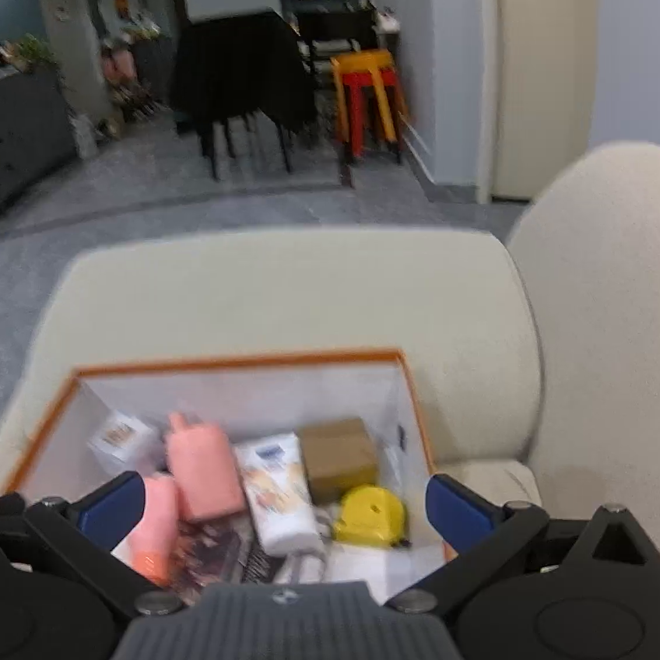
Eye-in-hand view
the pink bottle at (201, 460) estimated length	73 mm.
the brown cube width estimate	58 mm.
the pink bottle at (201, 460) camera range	319 mm.
